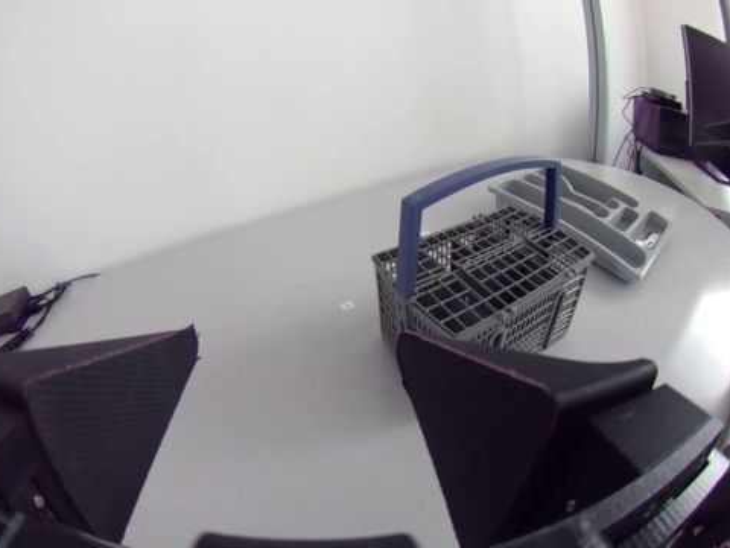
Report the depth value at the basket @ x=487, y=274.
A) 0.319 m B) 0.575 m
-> A
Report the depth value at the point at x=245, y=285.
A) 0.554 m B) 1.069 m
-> A
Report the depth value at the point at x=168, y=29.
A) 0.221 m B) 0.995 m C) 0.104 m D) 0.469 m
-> D
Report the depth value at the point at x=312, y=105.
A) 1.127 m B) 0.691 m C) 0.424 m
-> B
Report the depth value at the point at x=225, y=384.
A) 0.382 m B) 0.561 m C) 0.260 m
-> A
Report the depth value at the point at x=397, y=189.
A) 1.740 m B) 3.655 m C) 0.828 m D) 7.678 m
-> C
